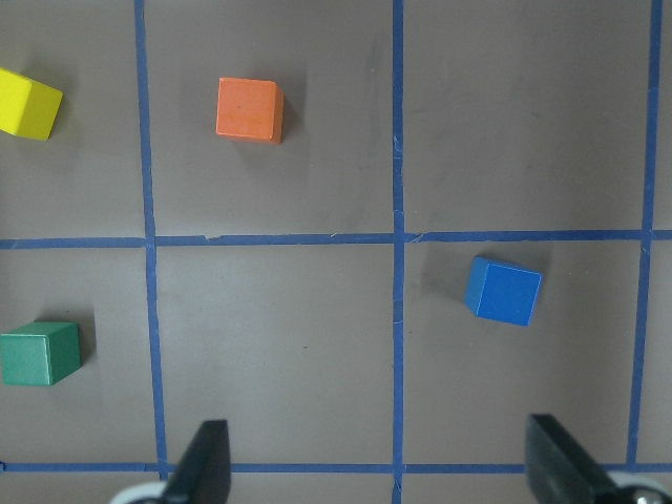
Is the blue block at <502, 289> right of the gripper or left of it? Right
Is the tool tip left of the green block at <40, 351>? No
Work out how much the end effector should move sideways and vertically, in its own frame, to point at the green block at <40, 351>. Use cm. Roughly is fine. Left 29 centimetres, down 7 centimetres
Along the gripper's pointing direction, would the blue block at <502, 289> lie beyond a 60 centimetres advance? No
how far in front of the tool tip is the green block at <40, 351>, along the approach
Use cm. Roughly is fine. Roughly 28 centimetres
